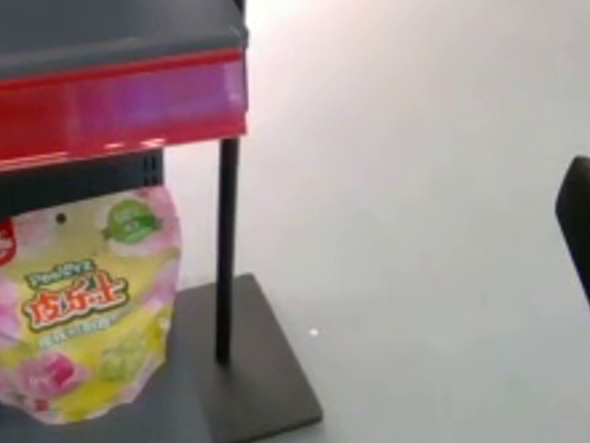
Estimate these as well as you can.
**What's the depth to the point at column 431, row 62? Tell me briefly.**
About 6.8 feet.

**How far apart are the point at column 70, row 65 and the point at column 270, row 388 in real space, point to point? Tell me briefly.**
Looks like 3.5 feet.

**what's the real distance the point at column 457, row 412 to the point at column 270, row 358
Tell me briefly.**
Around 1.0 feet.

